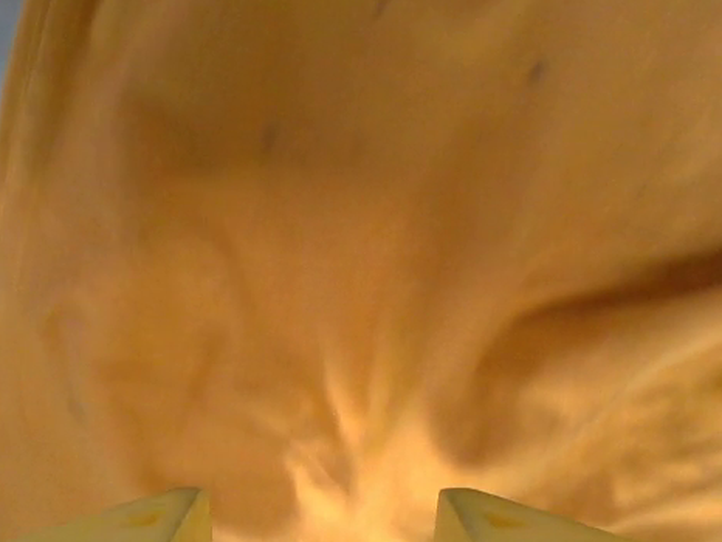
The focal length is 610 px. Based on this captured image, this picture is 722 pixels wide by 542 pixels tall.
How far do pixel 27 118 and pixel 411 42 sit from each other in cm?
9.9

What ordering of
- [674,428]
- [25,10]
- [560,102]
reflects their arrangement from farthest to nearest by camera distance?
[674,428] > [560,102] > [25,10]

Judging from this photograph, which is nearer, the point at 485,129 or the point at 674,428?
the point at 485,129

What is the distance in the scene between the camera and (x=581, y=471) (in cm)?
19.0

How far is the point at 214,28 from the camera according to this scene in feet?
0.492

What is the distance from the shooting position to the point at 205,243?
0.161 metres

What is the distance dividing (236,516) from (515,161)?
13.0 cm

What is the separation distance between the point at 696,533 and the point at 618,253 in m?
0.100

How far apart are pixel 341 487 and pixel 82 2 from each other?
149 mm

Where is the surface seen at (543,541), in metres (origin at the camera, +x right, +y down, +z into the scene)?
(0.022, 0.032, 0.073)

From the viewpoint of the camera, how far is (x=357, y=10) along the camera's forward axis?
0.153m

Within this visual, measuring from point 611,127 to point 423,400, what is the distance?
91 millimetres

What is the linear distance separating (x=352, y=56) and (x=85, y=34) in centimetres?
6.6

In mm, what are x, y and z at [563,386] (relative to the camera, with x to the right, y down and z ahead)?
(59, 34, 183)

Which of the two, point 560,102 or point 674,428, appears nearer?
point 560,102

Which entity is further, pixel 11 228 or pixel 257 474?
pixel 257 474

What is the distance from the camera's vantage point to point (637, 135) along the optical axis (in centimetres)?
17.0

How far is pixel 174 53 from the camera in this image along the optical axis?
150 millimetres

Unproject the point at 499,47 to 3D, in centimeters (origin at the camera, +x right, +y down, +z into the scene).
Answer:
(3.5, -5.7, 16.0)

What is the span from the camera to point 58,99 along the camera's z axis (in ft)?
0.486

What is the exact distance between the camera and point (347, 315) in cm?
17.0

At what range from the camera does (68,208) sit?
0.506 feet

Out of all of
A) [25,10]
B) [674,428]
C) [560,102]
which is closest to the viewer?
[25,10]
